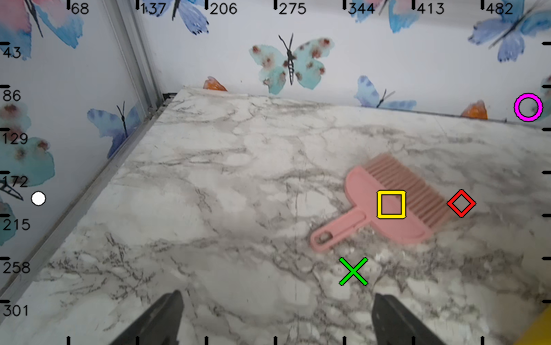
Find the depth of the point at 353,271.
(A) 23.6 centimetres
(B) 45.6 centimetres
A
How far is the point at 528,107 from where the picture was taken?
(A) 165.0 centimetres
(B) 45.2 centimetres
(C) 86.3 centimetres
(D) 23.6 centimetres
B
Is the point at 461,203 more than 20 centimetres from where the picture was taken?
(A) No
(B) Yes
B
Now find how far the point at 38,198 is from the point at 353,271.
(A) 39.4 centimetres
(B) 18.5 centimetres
A
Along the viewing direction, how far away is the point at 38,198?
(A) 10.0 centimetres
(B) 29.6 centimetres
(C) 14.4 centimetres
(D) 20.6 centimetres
B
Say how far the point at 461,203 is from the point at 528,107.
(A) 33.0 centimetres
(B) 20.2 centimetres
A
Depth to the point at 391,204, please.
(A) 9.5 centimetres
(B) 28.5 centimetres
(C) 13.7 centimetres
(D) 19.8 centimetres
B
